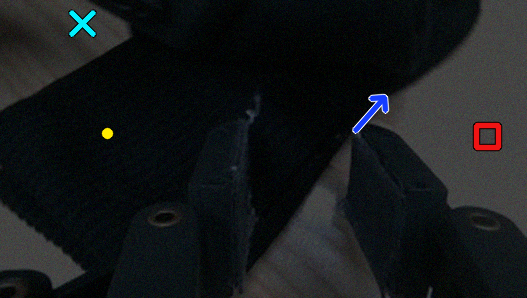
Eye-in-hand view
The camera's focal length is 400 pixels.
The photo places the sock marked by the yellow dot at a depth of 10.8 cm.
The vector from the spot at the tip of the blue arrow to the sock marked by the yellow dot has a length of 7.6 cm.
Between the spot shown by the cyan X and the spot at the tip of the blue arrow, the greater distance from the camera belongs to the spot shown by the cyan X.
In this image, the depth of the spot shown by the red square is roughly 11.6 cm.
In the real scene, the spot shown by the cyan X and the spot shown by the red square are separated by 14.7 cm, point to point.
